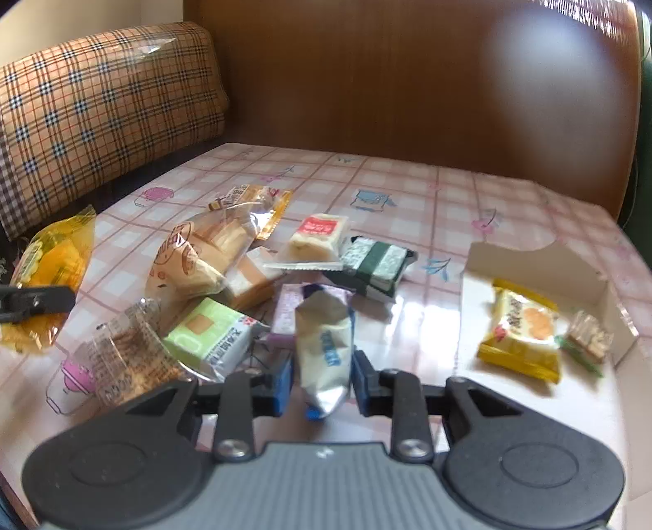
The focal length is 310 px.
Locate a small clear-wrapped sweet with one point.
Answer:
[590,339]

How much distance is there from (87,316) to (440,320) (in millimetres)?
298

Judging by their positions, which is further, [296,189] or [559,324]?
[296,189]

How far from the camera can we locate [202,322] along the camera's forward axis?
0.186 m

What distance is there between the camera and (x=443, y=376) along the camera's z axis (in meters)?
0.173

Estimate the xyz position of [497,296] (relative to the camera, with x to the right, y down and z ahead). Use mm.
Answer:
(133, 23, 211)

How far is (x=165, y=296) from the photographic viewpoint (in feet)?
0.686

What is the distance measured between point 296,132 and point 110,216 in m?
0.775

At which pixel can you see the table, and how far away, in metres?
(408, 190), 0.395 metres

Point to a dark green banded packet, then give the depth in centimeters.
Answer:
[375, 261], 23.6 centimeters

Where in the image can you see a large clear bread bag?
(194, 256)

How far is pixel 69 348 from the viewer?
18.1 centimetres

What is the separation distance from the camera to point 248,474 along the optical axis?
0.046 m

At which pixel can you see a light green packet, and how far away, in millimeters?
[206, 335], 177 millimeters

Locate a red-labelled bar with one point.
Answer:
[318,236]

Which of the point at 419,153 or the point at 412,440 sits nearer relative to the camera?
the point at 412,440

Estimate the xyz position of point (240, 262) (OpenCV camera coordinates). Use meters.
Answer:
(-0.068, -0.003, 0.239)

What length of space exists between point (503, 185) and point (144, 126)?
0.888m

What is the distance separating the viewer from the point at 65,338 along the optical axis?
0.616 feet

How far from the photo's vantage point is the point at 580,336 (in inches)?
6.59

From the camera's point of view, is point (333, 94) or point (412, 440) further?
point (333, 94)

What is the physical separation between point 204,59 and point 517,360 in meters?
1.128

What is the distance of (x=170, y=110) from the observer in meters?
0.756
